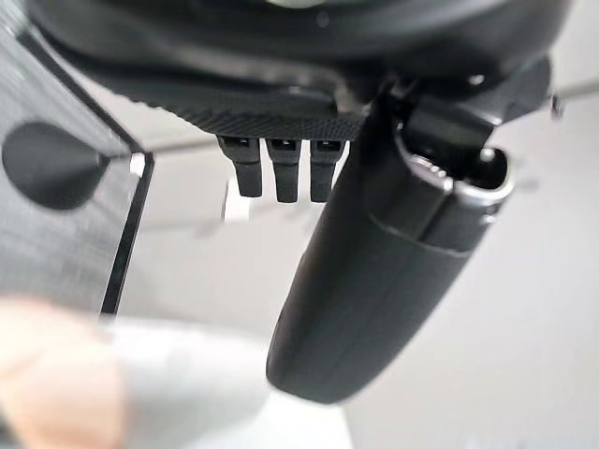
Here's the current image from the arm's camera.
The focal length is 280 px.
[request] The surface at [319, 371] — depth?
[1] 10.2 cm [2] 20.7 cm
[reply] [1] 10.2 cm
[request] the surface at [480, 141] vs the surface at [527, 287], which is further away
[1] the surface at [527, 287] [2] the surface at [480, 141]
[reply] [1] the surface at [527, 287]
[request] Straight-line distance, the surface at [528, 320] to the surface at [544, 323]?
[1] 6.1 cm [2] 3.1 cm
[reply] [2] 3.1 cm
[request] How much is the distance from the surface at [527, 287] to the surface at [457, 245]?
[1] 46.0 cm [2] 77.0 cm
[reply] [2] 77.0 cm
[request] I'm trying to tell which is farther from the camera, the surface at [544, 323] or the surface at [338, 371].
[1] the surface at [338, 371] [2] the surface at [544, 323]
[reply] [2] the surface at [544, 323]
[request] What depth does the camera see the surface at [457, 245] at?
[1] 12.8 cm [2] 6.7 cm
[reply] [2] 6.7 cm
